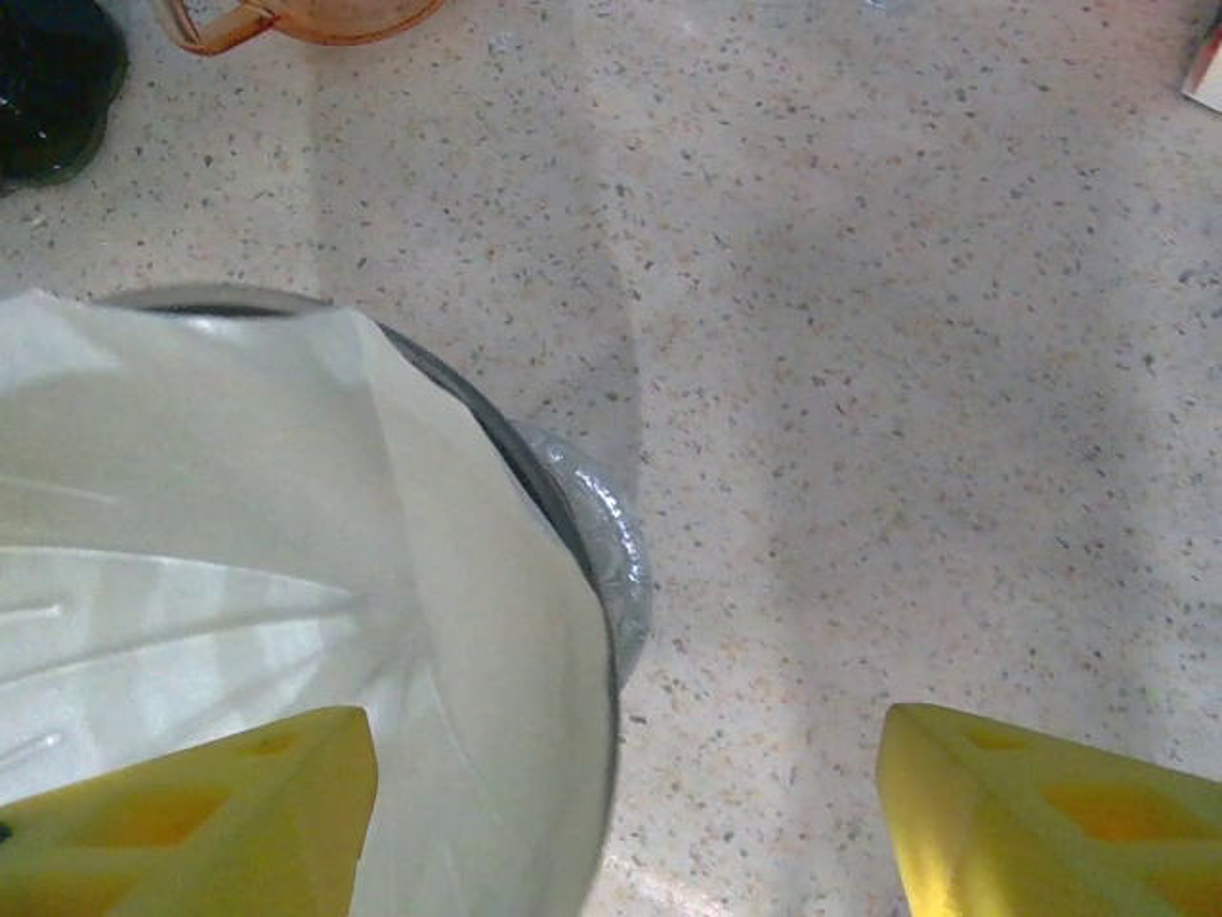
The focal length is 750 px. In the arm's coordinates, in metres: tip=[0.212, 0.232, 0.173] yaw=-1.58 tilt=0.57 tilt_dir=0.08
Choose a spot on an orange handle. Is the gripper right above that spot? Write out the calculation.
Orange handle: pixel (205, 39)
Spot straight below the gripper: (650, 617)
Offset right in the image ≈ -0.137 m
Offset up in the image ≈ 0.186 m
Image right, in the arm's axes = (cos(yaw), sin(yaw)) = (cos(-1.58), sin(-1.58)) = (-0.009, -1.000)
Image up, in the arm's axes = (-sin(yaw), cos(yaw)) = (1.000, -0.009)
Move = offset right × image right + offset up × image up = -0.137 × (-0.009, -1.000) + 0.186 × (1.000, -0.009) = (0.187, 0.135) m
Goal = tip + move = (0.212, 0.232) + (0.187, 0.135) = (0.399, 0.367) m
Distance to move = √(0.187² + 0.135²) = 0.231 m
Lined up (within 0.02 m)? 0.231 ≥ 0.02, so no
